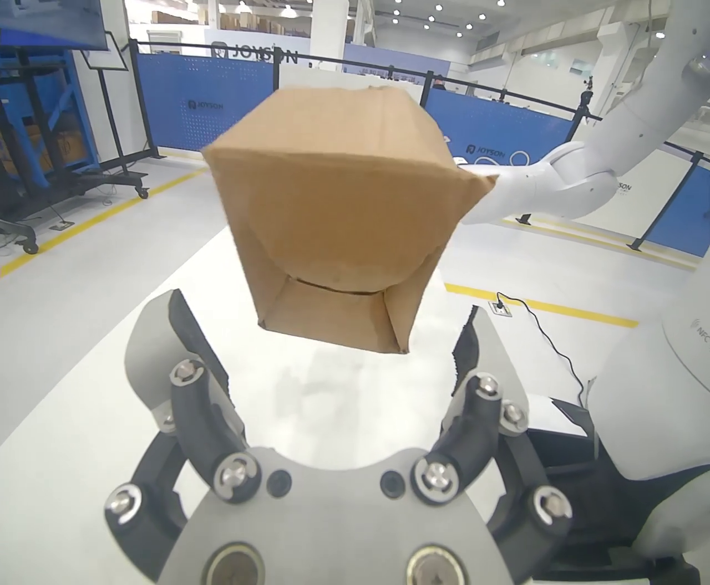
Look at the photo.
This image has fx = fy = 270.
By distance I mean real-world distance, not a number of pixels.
Please give distance of pixel (179, 368) from pixel (156, 92). Answer: 3.91 meters
Less than 0.2 meters from the camera: is that where pixel (343, 365) is? Reply YES or NO. Answer: NO
How far away from the viewer does pixel (94, 98) sit? Answer: 2.15 meters
does pixel (179, 368) sit closer to the lens than pixel (156, 92) does
Reply YES or NO. Answer: YES
How far is pixel (99, 282) from where the picture was taken? Answer: 1.32 meters
Camera distance of pixel (89, 245)? Answer: 1.55 meters
How far does pixel (582, 261) lie from the point of view of this shot? Answer: 2.39 meters
